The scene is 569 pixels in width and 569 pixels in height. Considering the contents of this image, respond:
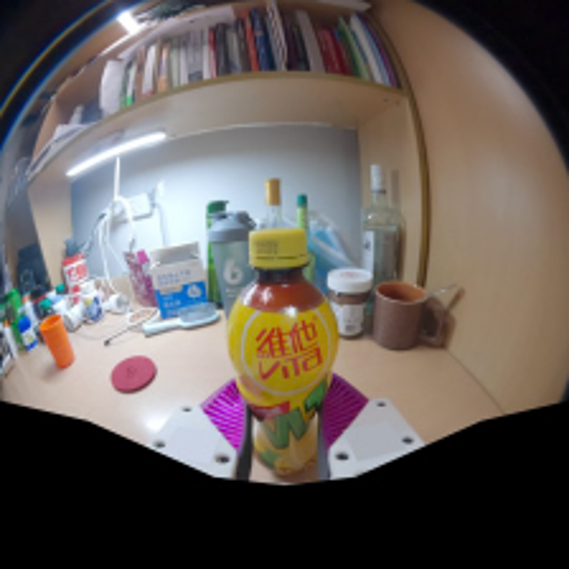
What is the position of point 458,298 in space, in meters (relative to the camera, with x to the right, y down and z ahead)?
(0.284, 0.025, 0.281)

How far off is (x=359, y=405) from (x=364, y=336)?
0.308 metres

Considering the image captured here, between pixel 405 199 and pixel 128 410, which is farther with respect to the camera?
pixel 405 199

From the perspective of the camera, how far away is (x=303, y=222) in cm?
43.7

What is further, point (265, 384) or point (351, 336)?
point (351, 336)

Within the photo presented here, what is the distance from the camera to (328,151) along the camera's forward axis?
0.607 meters

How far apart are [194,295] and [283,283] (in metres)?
0.451

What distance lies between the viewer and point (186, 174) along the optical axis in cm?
59.3

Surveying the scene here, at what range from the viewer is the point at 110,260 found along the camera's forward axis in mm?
645

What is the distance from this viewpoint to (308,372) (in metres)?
0.083

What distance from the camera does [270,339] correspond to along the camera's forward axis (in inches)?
3.14

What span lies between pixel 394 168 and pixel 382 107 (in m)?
0.154

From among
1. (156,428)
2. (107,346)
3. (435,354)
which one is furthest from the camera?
(107,346)

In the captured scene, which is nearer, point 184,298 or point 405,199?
point 405,199

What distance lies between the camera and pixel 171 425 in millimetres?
72

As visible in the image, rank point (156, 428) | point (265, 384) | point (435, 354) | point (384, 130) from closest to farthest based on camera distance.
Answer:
point (265, 384) < point (156, 428) < point (435, 354) < point (384, 130)

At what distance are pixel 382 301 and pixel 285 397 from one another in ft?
0.924

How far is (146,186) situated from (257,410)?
77.6 cm

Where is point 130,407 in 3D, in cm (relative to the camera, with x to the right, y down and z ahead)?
(-21.3, 17.1, 20.7)

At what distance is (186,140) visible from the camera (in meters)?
0.552

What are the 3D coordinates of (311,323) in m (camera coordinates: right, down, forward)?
(0.009, 0.015, 0.082)

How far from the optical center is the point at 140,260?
45.7 cm

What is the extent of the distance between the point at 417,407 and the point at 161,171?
2.827ft
